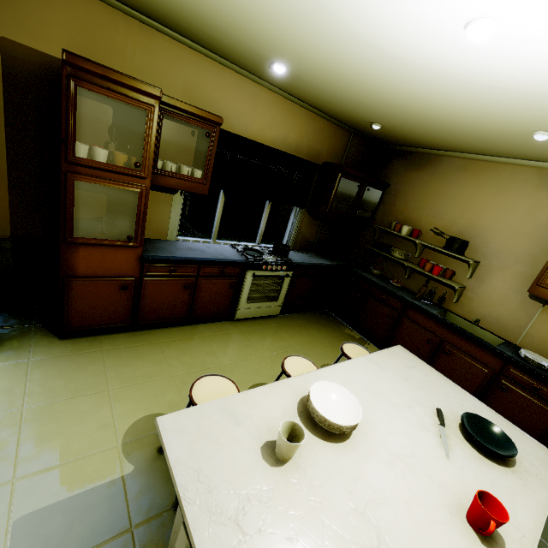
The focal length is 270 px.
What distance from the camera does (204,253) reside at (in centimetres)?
307

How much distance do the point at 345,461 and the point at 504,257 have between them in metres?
3.37

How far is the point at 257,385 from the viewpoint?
2.64 metres

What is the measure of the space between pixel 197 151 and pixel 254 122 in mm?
866

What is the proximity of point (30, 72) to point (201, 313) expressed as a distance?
2549 millimetres

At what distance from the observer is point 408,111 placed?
2.75m

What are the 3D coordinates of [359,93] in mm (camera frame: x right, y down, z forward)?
(827, -1750, 2660)

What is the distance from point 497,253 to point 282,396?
11.1 feet

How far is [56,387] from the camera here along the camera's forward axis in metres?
2.06

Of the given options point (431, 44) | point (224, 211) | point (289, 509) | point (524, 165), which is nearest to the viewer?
point (289, 509)

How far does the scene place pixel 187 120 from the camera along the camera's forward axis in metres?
2.47

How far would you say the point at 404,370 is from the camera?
6.91 feet

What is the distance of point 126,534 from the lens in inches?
55.9

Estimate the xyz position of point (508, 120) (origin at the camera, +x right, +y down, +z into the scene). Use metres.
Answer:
(1.93, -1.27, 2.26)

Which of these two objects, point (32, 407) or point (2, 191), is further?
point (2, 191)

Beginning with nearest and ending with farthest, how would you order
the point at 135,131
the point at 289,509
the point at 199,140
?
the point at 289,509, the point at 135,131, the point at 199,140

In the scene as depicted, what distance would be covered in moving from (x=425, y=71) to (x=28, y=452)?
352 cm

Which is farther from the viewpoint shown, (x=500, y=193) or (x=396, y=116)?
(x=500, y=193)

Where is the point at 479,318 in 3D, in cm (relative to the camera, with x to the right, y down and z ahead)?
(262, 57, 349)

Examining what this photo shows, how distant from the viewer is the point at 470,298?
3.57 m

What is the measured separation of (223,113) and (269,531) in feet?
11.3

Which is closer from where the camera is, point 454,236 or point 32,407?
point 32,407

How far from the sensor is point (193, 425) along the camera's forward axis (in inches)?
47.4
